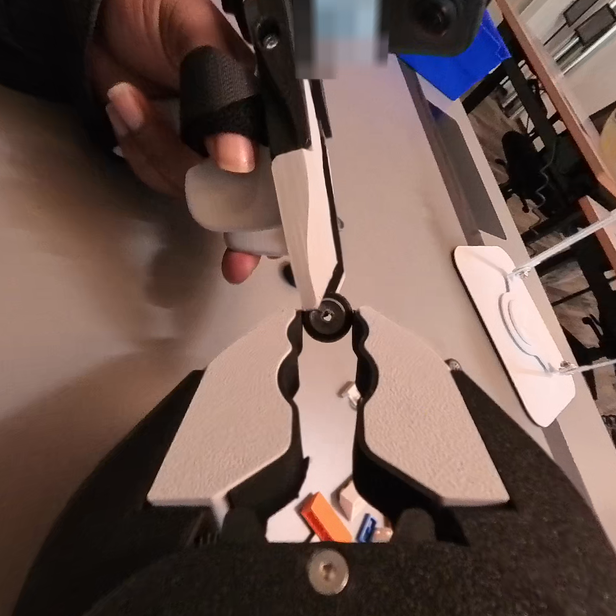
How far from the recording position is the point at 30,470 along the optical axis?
13.1cm

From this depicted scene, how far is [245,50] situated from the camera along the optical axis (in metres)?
0.145

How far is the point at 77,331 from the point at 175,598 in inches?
5.80

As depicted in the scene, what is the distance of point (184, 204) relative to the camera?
0.225 m

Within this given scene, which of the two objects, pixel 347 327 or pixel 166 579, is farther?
pixel 347 327

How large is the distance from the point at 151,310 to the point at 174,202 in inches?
3.02

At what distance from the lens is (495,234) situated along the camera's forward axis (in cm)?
50.6

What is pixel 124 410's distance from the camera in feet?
0.510

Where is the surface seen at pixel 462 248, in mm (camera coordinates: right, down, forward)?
(192, -69, 410)

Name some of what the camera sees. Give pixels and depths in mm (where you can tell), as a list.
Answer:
- wheel (326,326): 135 mm
- clear stand (514,336)

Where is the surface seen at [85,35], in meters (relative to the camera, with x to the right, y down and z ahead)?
(-0.095, -0.116, 0.164)

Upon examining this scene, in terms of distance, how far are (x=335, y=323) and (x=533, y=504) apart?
8.8 cm

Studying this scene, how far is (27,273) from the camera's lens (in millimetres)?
161

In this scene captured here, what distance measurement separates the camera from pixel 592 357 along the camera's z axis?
1877 millimetres

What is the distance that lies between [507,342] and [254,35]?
37.8cm

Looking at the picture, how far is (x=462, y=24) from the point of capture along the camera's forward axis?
6.40 inches
